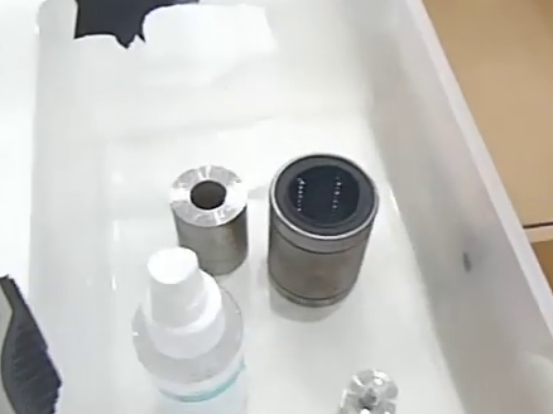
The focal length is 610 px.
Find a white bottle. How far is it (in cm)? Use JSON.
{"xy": [190, 326], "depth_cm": 21.3}
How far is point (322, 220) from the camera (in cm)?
32.3
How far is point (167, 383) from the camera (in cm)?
23.2
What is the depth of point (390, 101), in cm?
37.2
